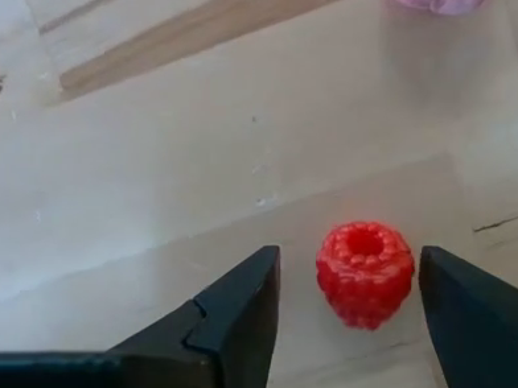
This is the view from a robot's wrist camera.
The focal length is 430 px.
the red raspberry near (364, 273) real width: 2.3 cm
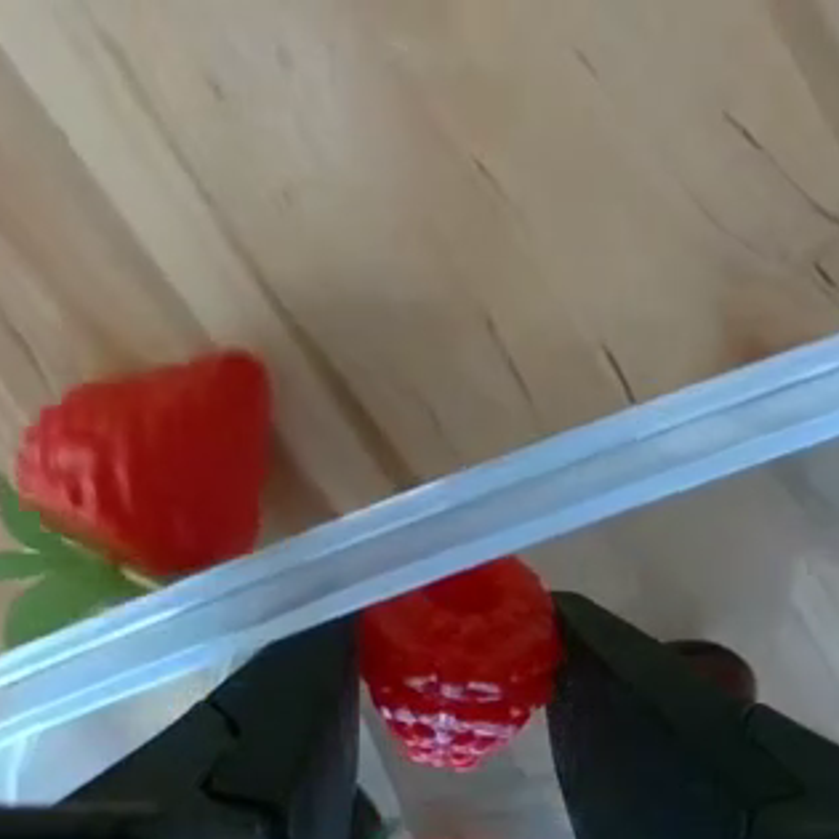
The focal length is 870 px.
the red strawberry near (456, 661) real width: 2.2 cm
